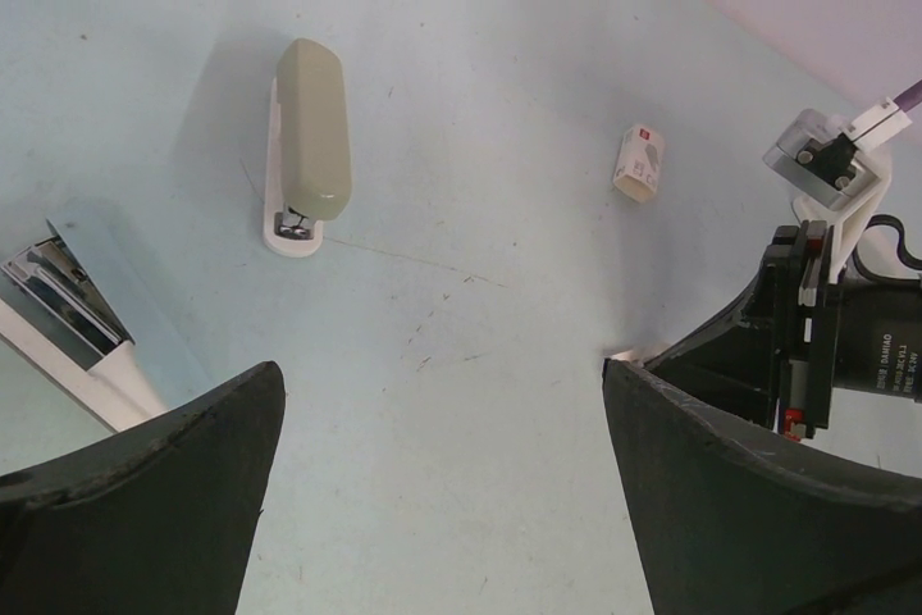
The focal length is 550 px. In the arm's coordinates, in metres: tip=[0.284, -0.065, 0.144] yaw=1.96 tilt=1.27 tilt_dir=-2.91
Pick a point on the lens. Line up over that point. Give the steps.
Lens: at (914, 356)
Going straight down, the gripper lands at: (315, 435)
Gap right in the image ≈ 0.228 m
Gap up in the image ≈ 0.029 m
Image right, in the arm's axes = (cos(yaw), sin(yaw)) = (cos(1.96), sin(1.96)) = (-0.379, 0.925)
Image up, in the arm's axes = (-sin(yaw), cos(yaw)) = (-0.925, -0.379)
Move = gap right × image right + gap up × image up = 0.228 × (-0.379, 0.925) + 0.029 × (-0.925, -0.379) = (-0.113, 0.200) m
New position = tip + move = (0.284, -0.065) + (-0.113, 0.200) = (0.171, 0.135) m
Length of the move = √((-0.113)² + 0.200²) = 0.230 m
Already lined up (within 0.02 m)? 0.230 ≥ 0.02, so no
